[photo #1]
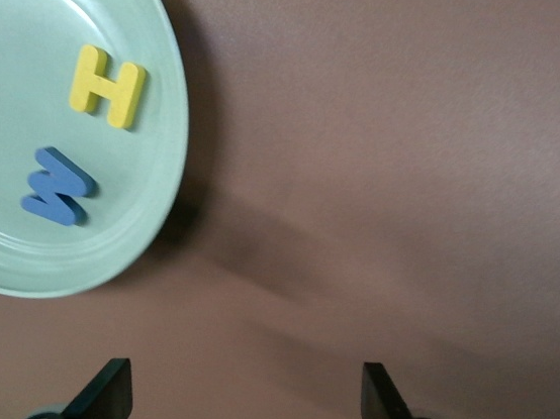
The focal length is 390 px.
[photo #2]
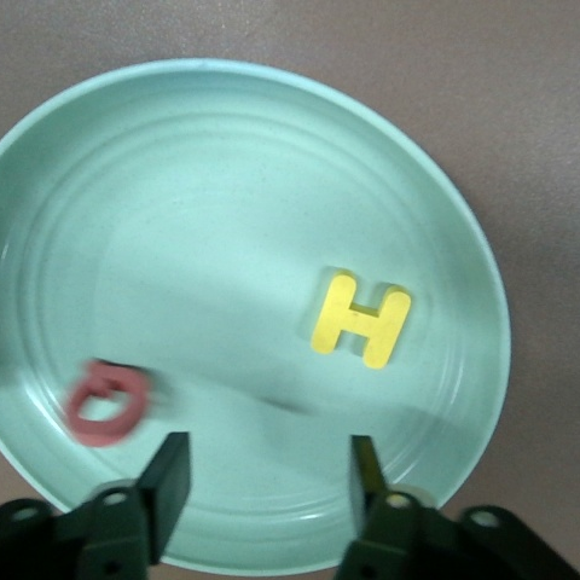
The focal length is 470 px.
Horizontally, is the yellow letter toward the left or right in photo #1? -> left
